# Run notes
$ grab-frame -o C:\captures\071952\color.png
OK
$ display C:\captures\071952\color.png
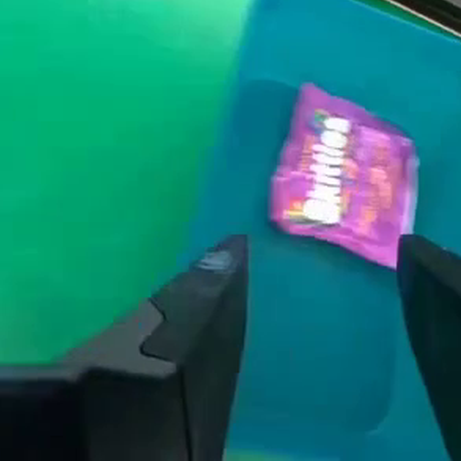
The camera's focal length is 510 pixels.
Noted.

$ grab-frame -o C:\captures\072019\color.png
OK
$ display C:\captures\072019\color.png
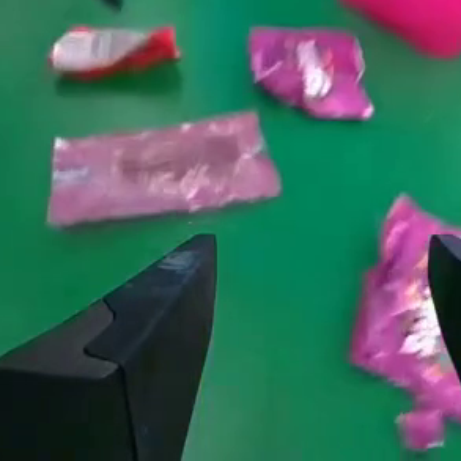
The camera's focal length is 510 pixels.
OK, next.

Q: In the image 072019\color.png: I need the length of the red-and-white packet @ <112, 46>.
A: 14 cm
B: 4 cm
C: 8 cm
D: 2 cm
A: C
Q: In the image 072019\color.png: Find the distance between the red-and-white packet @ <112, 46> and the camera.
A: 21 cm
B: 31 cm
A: B
